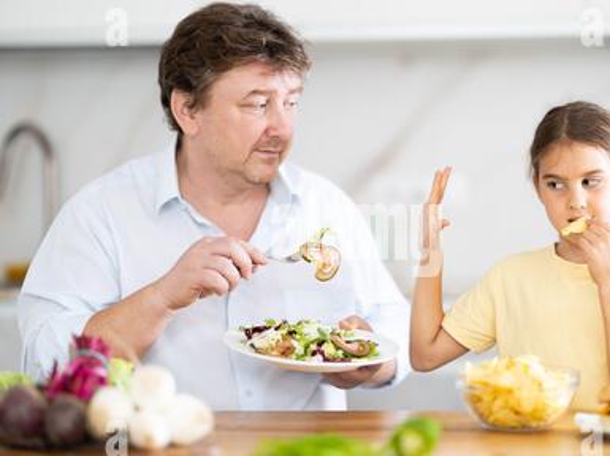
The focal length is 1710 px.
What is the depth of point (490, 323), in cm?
284.6
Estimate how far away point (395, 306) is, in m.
3.236
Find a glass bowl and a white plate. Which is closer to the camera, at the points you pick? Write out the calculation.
Glass bowl: pixel (520, 402), depth ~ 232.8 cm
White plate: pixel (316, 366), depth ~ 269.7 cm
Compare the depths: 232.8 < 269.7
Answer: glass bowl
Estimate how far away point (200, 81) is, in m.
3.012
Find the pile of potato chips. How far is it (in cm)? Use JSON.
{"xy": [518, 391], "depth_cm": 231.9}
